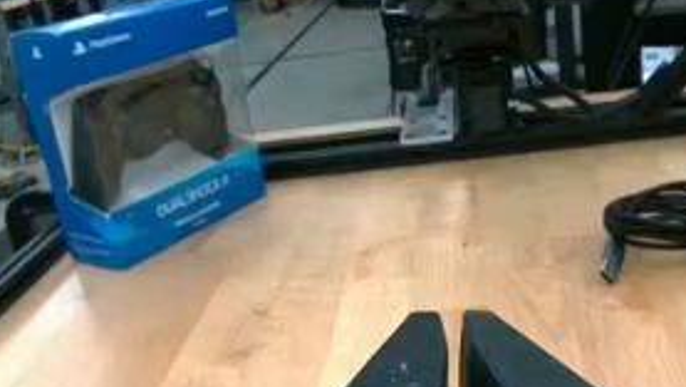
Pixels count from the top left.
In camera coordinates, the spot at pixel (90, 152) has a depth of 61.5 centimeters.
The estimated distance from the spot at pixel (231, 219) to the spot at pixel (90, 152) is 13.4 centimeters.
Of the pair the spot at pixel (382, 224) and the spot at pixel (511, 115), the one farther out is the spot at pixel (511, 115).
